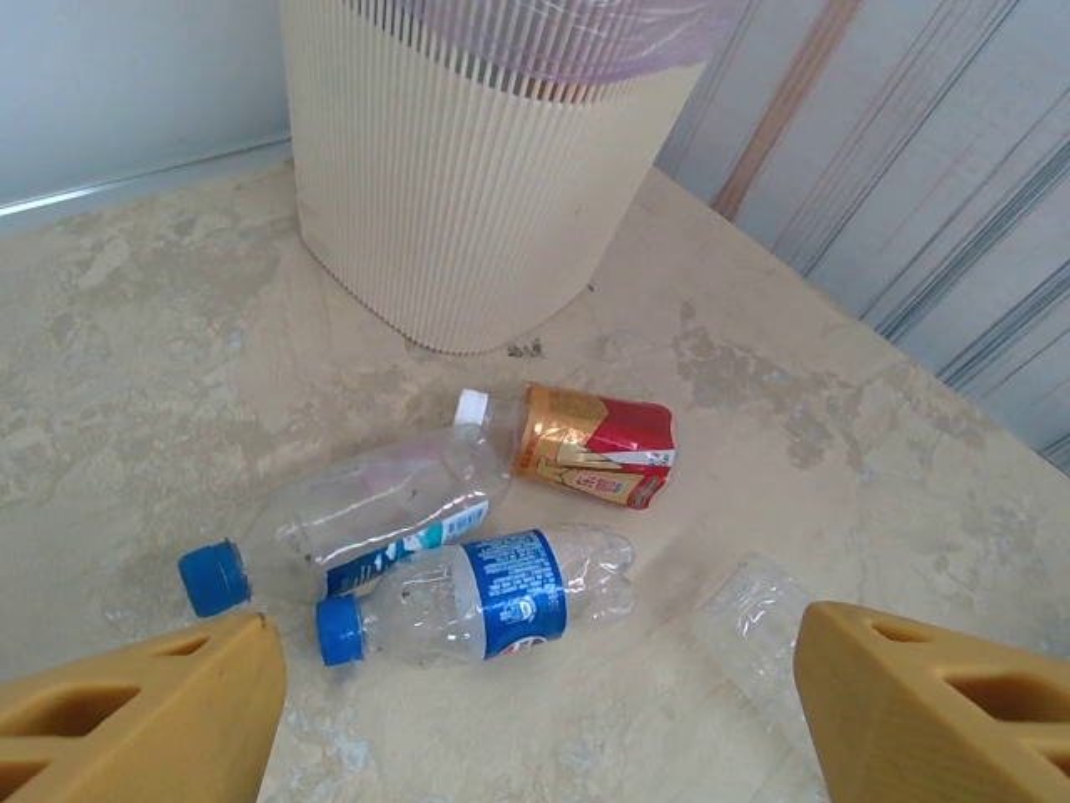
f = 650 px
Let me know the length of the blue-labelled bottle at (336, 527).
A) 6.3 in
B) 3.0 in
A)
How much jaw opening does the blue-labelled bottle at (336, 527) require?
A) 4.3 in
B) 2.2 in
B)
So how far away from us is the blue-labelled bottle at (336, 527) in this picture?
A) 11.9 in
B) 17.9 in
A)
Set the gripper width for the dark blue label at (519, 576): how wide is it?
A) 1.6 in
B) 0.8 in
A)
